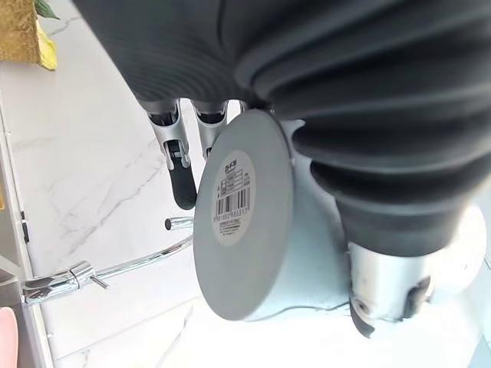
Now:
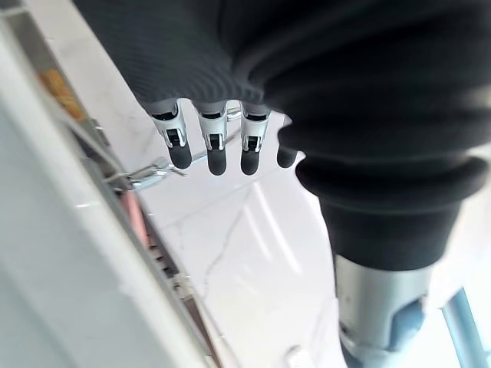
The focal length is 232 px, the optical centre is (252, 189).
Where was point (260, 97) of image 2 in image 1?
on the gripper
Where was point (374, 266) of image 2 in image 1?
on the gripper
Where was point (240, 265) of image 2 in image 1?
out of view
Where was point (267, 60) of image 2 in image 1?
on the gripper
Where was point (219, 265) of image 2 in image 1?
out of view
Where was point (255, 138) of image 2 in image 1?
moved
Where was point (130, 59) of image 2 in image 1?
on the gripper
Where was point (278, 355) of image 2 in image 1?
out of view
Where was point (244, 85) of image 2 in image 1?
on the gripper
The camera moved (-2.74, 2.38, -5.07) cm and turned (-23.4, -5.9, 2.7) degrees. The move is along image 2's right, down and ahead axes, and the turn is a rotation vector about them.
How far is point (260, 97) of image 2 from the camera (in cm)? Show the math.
Same point in image 1: it moves with the camera, so can't triangulate
Estimated depth ≈ 7.5 cm
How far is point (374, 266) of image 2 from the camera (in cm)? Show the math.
Same point in image 1: it moves with the camera, so can't triangulate
Estimated depth ≈ 6.9 cm
